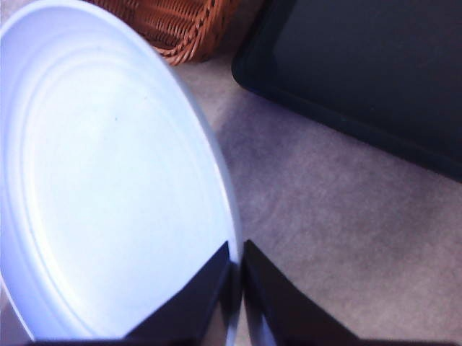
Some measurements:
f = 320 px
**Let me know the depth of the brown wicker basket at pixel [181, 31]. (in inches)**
approx. 14.1 inches

